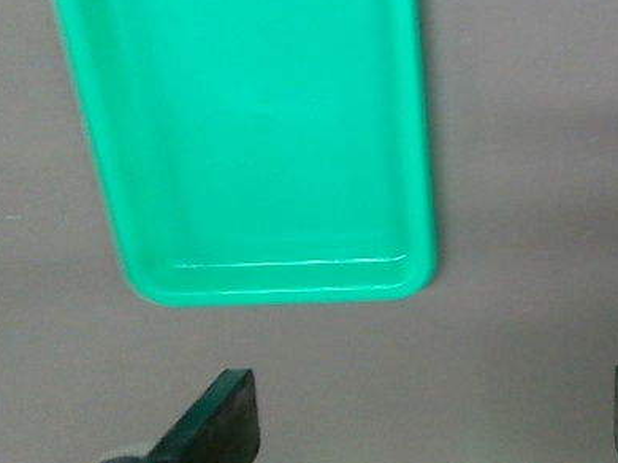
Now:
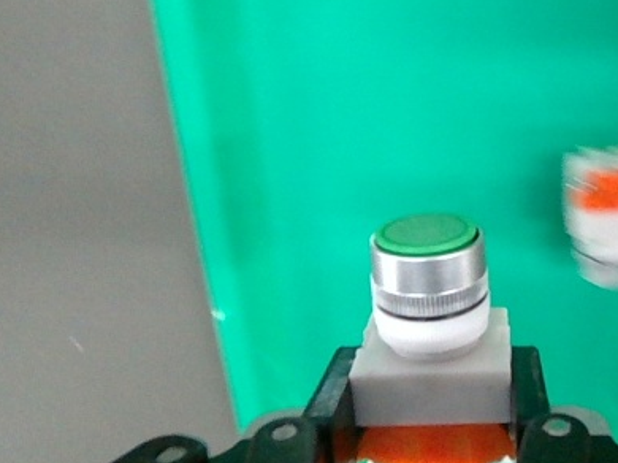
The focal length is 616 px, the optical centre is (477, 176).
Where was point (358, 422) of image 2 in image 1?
on the gripper
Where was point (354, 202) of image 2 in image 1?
[183, 89]
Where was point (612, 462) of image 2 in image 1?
on the gripper
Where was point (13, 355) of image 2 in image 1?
out of view
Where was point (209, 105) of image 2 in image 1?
[82, 22]
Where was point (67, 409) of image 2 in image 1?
[6, 272]
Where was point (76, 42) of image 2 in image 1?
out of view
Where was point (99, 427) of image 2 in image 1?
[29, 285]
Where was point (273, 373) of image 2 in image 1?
[141, 217]
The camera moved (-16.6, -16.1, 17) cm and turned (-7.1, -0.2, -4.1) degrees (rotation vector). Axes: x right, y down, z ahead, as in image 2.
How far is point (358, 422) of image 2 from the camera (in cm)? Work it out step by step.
Same point in image 1: it moves with the camera, so can't triangulate
Estimated depth ≈ 13.9 cm
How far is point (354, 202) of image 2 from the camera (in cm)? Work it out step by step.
Same point in image 1: (183, 89)
Lens distortion: small
Without the rotation = (183, 89) rotated by (7.1, 0.2, 4.1) degrees = (187, -12)
Parallax in y = -12 - 202 = -214 px
Pixels from centre = -12 - 176 = -188 px
Depth = (focal length × move down - pixels from centre × move ahead) / parallax = (616 × (-16.1) - (-188) × 17) / (-214) = (-9917.6 - (-3196)) / (-214) = -6721.6 / (-214) = 31.4 cm
